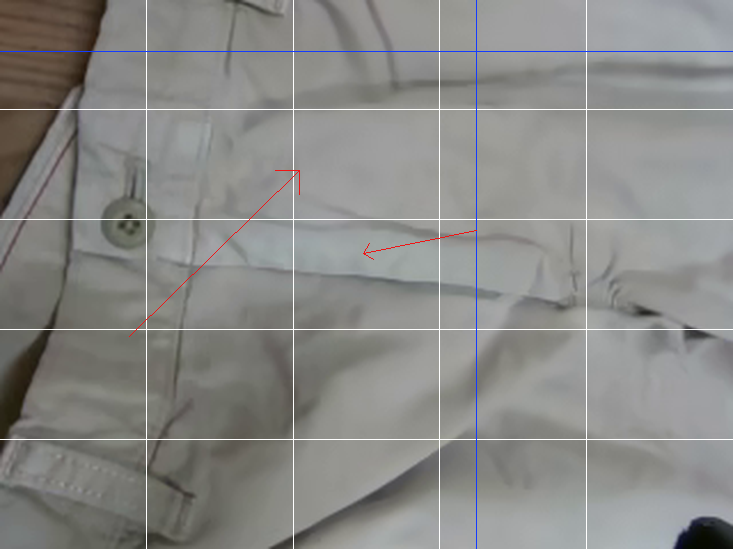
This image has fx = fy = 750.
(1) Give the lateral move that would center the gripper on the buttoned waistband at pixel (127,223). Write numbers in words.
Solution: Seven centimetres left
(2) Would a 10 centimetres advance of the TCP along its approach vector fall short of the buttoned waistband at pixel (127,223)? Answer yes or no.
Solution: Yes
